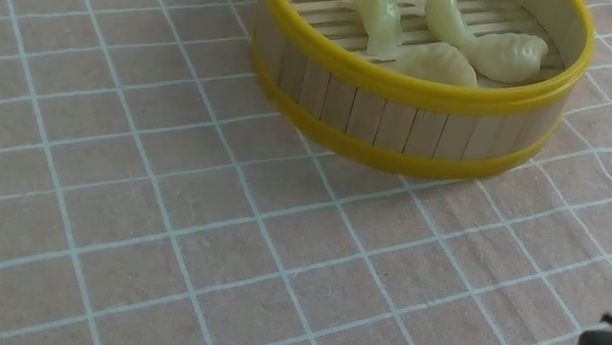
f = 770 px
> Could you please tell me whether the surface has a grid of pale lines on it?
Yes, pale lines form a grid across the surface.
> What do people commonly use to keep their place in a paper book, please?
A bookmark
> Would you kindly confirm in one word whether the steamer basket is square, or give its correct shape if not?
Round
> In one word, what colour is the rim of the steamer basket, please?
Yellow
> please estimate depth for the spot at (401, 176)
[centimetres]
49.0 centimetres
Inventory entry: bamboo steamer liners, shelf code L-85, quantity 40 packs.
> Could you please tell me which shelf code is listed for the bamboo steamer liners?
The shelf code listed for the bamboo steamer liners is L-85.
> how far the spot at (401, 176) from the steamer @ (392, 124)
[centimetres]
4.9 centimetres
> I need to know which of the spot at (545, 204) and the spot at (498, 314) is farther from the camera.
the spot at (545, 204)
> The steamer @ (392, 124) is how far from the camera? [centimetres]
45.3 centimetres
